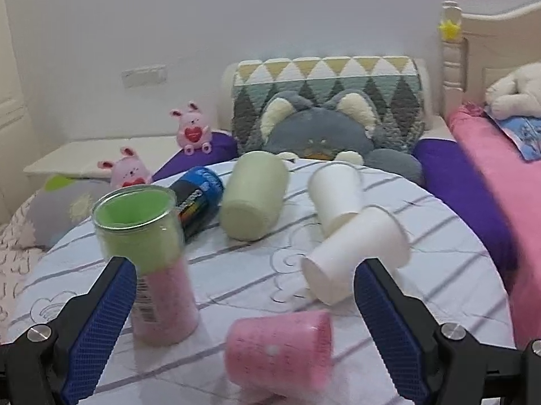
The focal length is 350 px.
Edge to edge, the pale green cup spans 7.3 cm.
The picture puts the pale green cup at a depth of 38.9 cm.
